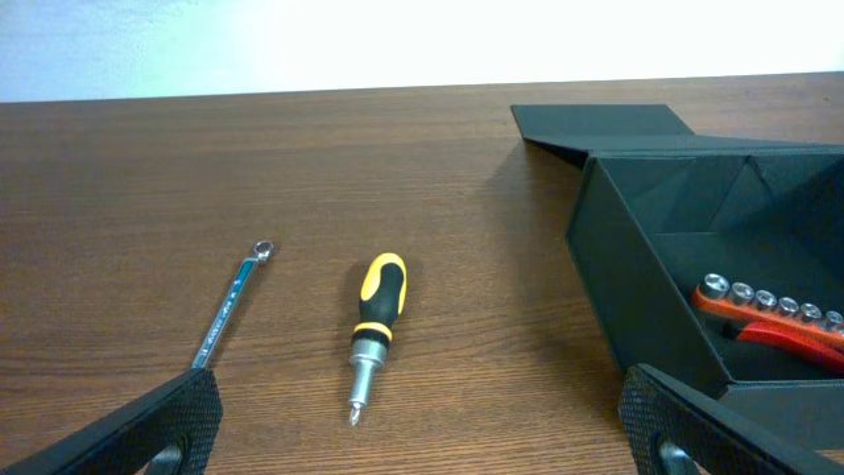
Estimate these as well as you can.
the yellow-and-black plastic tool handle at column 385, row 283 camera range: 28.6 centimeters
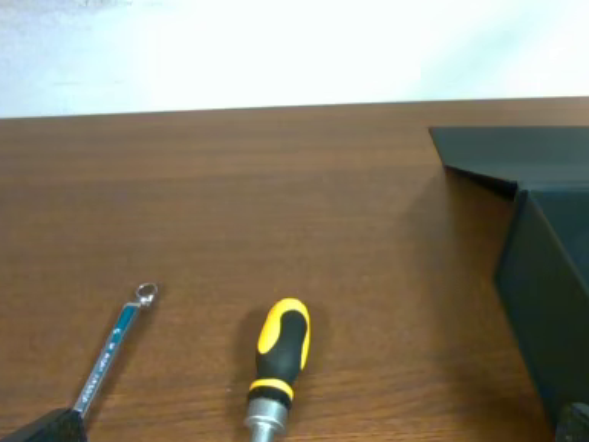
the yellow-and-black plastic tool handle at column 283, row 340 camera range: 28.6 centimeters
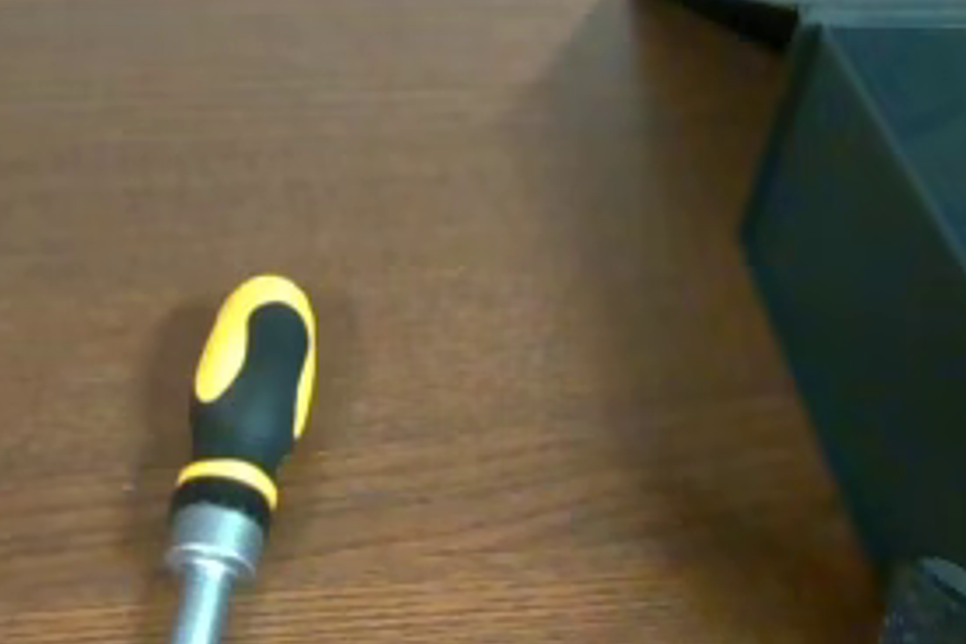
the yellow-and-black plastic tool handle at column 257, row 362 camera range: 28.5 centimeters
